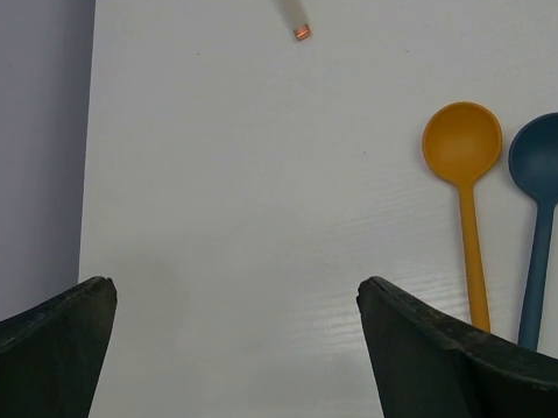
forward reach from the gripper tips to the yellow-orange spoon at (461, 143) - 119 millimetres
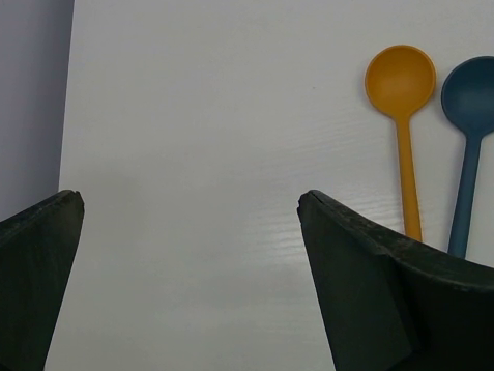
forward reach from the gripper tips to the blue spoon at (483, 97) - 90 millimetres
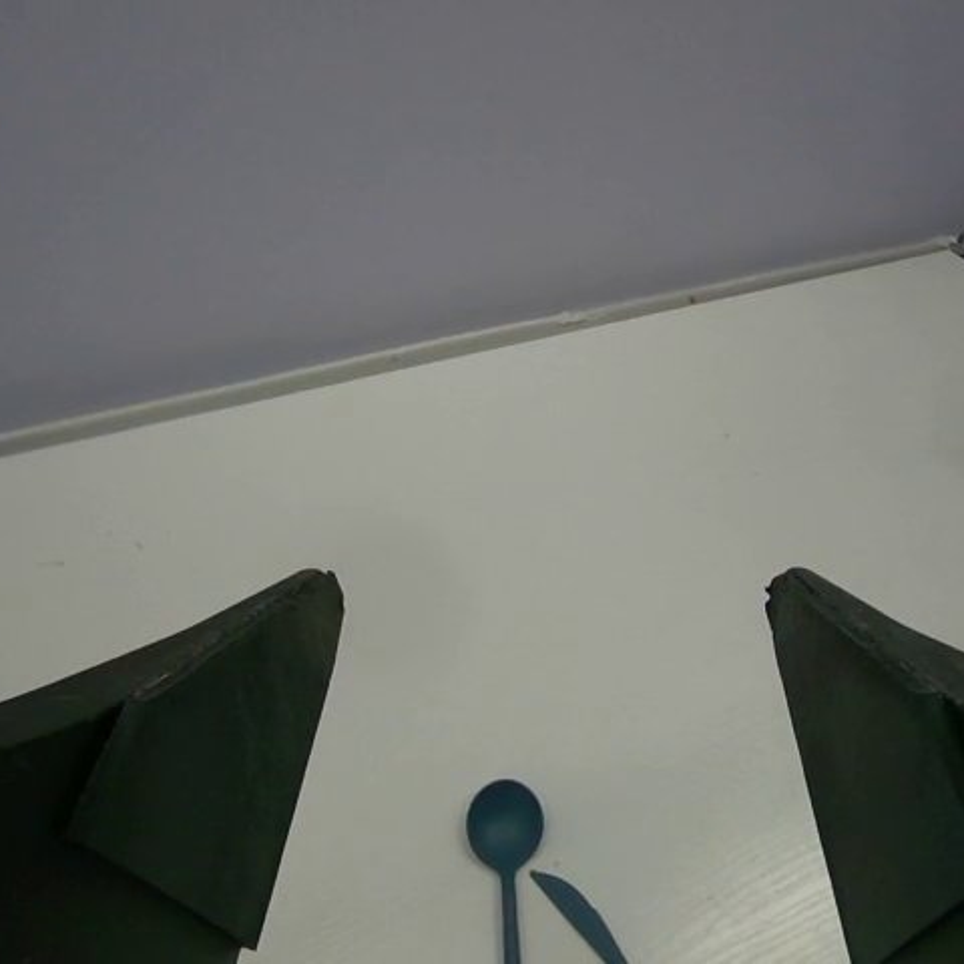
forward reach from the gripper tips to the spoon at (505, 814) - 51 millimetres
